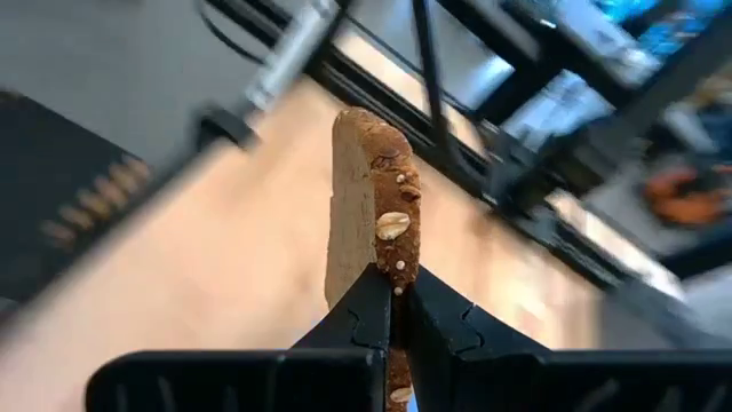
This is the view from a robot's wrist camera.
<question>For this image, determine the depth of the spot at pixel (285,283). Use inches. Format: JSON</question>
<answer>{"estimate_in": 13.0}</answer>
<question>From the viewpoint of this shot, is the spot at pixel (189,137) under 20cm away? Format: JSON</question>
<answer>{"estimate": false}</answer>
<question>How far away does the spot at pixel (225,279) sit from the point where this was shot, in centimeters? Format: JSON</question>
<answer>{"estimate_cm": 30.6}</answer>
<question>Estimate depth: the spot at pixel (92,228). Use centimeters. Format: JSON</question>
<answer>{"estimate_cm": 28.1}</answer>
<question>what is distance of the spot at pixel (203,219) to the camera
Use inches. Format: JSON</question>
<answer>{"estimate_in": 12.8}</answer>
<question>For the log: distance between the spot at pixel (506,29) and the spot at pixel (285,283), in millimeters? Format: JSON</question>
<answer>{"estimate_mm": 841}</answer>
